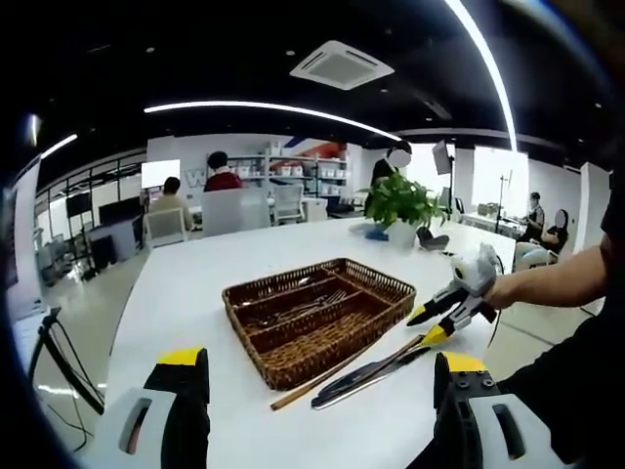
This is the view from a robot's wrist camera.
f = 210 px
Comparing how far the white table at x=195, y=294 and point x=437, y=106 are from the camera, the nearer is the white table at x=195, y=294.
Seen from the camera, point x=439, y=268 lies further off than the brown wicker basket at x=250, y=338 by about 367 mm.
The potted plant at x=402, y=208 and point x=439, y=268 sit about 287 mm from each other.
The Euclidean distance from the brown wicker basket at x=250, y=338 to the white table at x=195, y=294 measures 292 mm.
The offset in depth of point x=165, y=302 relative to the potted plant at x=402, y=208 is -379 mm.
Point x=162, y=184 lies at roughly 2028 mm from the camera.
